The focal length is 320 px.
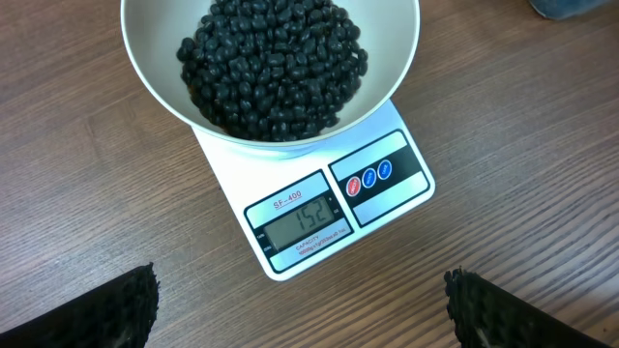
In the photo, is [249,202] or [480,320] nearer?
[480,320]

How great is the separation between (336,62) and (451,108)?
0.409 feet

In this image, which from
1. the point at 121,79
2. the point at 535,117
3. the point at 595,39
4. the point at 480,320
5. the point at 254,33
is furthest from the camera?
the point at 595,39

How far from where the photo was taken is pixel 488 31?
304mm

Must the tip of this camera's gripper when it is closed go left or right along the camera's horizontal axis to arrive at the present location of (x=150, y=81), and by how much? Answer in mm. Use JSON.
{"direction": "left", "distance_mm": 86}

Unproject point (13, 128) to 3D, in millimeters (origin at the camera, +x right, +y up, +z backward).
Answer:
(-245, 38, -256)

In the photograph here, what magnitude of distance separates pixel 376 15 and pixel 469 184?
16.1 cm

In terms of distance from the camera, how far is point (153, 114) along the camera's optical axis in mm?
266

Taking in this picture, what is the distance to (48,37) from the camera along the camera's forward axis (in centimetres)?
27.2

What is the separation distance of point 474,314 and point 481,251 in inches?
8.07

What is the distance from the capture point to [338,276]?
9.96 inches

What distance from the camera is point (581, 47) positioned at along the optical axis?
0.31m

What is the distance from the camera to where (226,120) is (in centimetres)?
21.4

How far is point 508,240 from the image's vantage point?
0.879ft

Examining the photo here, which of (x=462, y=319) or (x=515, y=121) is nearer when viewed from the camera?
(x=462, y=319)

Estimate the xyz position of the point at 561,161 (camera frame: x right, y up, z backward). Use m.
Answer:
(0.229, 0.012, -0.284)

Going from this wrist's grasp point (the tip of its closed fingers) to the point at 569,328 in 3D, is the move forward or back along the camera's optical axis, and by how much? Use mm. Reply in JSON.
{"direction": "back", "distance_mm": 32}

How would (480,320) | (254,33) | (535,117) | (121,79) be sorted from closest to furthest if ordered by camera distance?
(480,320) < (254,33) < (121,79) < (535,117)

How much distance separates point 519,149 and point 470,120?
2.04 inches

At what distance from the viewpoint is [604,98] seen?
0.982ft

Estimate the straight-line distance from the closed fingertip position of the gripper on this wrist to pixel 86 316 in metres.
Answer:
0.06

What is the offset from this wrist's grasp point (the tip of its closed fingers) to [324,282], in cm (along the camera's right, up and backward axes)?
(1.2, -5.3, -15.6)

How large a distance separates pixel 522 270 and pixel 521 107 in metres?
0.15

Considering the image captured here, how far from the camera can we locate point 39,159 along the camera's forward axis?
253mm

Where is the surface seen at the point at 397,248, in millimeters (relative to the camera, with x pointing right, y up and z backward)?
(72, -61, -260)

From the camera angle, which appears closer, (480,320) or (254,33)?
(480,320)

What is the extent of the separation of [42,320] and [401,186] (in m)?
0.23
